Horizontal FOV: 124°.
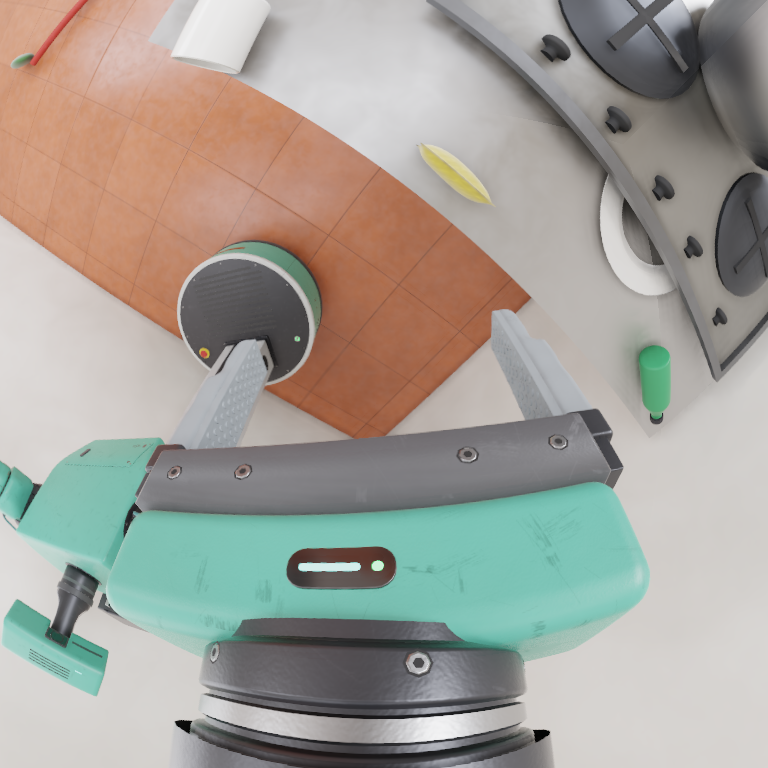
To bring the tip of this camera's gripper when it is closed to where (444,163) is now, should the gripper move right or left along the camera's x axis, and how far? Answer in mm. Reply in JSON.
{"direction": "right", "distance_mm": 70}

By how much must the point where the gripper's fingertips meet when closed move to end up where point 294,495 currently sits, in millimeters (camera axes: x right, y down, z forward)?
(-13, 43, -95)

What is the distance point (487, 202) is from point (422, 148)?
0.312ft

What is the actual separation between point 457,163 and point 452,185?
0.095ft

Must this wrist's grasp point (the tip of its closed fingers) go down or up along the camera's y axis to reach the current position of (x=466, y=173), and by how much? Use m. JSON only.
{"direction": "up", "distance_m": 0.213}

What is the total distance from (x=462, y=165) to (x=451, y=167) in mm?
25

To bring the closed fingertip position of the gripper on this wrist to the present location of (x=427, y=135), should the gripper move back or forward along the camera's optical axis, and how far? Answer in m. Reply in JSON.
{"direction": "forward", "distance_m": 0.192}

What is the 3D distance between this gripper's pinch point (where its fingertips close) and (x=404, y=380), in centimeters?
159.2

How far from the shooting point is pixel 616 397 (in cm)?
87.8

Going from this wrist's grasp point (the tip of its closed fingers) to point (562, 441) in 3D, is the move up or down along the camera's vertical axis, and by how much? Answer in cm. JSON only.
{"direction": "down", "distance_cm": 3.2}

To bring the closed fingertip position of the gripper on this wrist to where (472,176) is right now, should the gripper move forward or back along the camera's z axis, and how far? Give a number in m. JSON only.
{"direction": "forward", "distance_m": 0.178}

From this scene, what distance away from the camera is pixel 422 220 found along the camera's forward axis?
50.66 inches

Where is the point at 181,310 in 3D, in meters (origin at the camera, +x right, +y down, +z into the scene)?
(-0.794, -0.288, 1.214)

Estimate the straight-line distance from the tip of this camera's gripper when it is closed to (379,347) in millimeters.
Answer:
1483

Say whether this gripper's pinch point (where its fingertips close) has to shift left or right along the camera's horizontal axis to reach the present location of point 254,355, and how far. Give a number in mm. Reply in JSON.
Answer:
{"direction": "left", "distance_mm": 55}

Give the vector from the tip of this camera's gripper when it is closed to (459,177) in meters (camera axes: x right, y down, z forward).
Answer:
(0.088, -0.206, 0.173)

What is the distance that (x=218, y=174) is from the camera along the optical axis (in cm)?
114.1

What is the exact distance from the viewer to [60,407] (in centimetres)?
93.7

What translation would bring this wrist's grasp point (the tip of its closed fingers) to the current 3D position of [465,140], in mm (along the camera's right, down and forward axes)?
(106, -281, 194)

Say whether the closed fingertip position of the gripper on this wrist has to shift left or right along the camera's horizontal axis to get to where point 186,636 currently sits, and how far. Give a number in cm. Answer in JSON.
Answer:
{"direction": "left", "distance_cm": 3.3}
